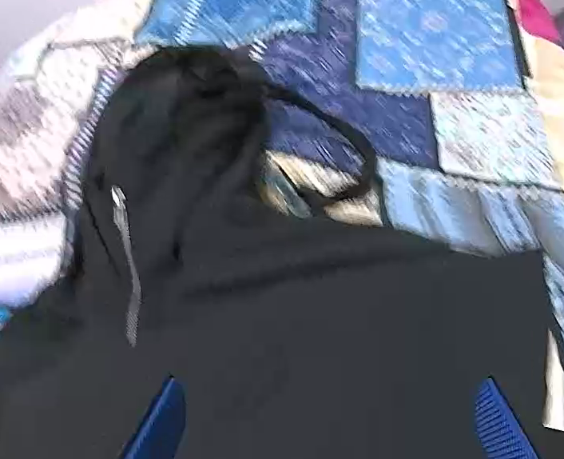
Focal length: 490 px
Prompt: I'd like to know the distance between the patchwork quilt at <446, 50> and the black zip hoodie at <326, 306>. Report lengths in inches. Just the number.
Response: 16.2

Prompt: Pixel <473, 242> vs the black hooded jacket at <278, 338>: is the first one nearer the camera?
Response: No

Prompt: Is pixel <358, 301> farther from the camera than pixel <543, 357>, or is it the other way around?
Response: pixel <358, 301>

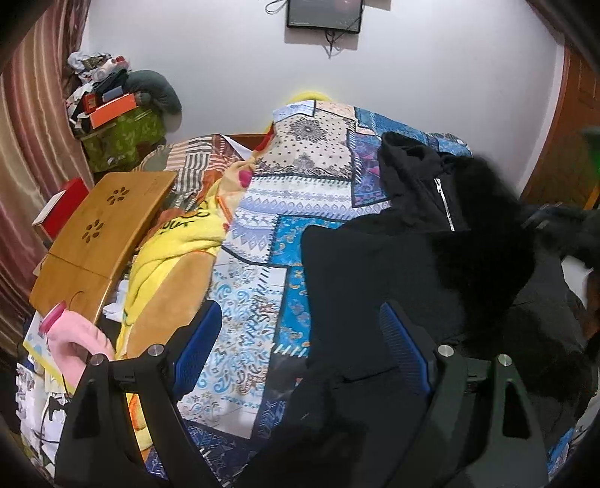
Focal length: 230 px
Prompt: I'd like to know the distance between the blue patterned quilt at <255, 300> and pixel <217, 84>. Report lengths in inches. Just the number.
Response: 55.0

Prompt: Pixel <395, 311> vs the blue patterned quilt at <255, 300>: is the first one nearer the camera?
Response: Yes

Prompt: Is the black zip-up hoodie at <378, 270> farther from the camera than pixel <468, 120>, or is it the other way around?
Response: pixel <468, 120>

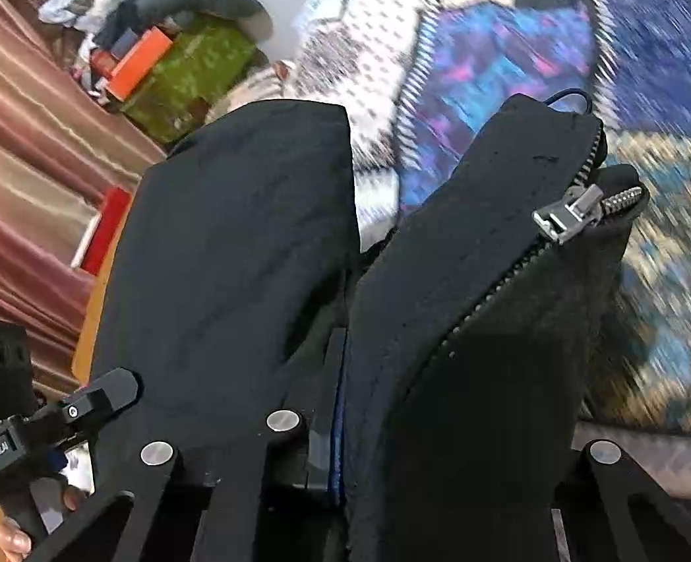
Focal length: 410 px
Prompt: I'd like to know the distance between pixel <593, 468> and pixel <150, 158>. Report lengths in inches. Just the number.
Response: 73.4

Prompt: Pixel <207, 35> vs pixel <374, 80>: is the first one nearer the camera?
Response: No

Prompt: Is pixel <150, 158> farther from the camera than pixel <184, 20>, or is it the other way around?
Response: pixel <150, 158>

